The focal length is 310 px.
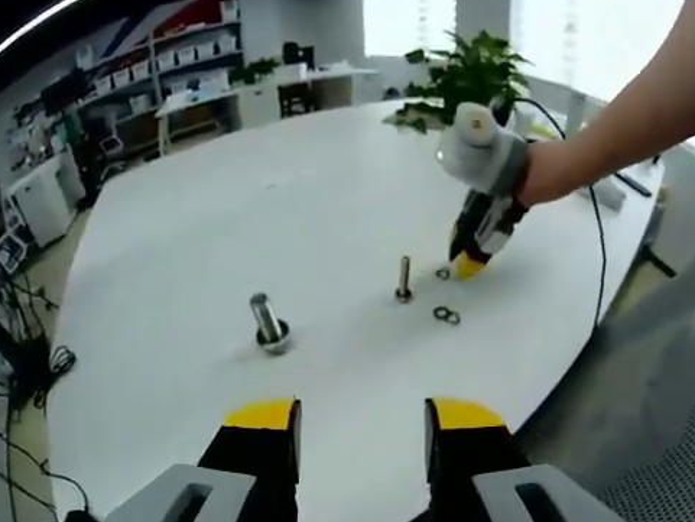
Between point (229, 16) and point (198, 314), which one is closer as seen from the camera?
point (198, 314)

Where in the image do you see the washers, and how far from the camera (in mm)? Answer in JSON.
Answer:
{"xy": [447, 315], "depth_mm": 327}

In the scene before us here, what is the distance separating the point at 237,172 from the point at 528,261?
64.6cm

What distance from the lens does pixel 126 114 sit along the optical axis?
3.37m

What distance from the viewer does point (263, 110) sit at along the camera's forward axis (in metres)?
2.58

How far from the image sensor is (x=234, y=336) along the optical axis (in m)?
0.32

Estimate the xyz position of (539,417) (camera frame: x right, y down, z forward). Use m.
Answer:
(0.184, 0.150, 0.224)

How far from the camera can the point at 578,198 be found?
0.54 meters

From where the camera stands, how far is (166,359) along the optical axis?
0.974ft

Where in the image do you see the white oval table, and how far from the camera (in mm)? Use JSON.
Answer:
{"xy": [239, 201], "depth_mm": 570}

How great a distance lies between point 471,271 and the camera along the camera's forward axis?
0.34 metres

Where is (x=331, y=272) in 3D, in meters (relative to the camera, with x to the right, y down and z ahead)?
(-0.020, 0.015, 0.395)

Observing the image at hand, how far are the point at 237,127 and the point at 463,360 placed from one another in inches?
120.58

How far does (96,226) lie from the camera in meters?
0.57

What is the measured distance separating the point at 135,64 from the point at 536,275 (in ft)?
17.52

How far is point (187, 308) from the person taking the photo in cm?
35.7

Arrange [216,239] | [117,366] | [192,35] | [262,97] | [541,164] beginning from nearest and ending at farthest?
[541,164] → [117,366] → [216,239] → [262,97] → [192,35]

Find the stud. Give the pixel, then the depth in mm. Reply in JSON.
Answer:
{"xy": [402, 276], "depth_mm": 326}

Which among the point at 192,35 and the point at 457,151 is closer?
the point at 457,151

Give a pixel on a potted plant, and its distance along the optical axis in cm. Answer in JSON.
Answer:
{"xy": [463, 71], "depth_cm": 73.2}

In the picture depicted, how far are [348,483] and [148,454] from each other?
0.649ft
